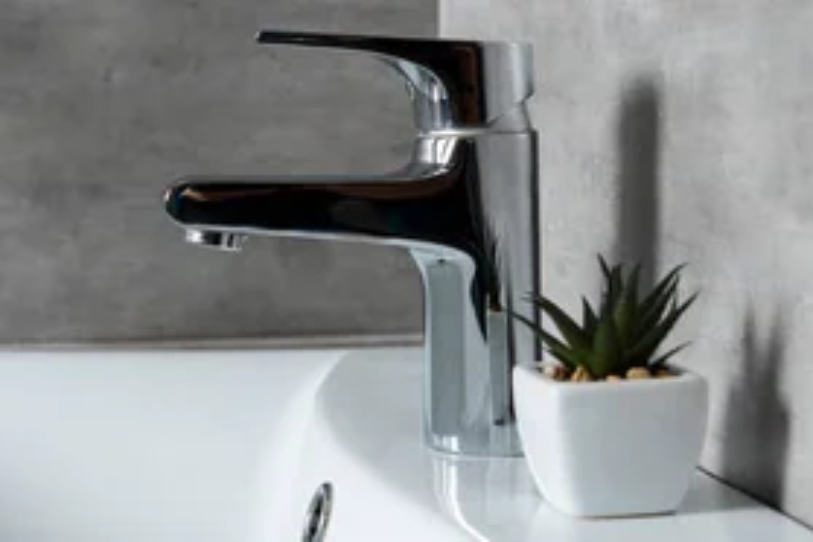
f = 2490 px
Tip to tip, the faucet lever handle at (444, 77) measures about 112 mm.
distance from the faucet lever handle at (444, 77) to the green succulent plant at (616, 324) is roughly 163 mm
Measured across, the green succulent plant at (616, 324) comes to 56 mm.
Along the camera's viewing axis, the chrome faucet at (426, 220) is 1002 mm out.
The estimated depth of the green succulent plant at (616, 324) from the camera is 875 mm.
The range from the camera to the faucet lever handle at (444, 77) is 999 mm.
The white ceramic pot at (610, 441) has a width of 63 mm.
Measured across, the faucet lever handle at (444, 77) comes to 36 mm.
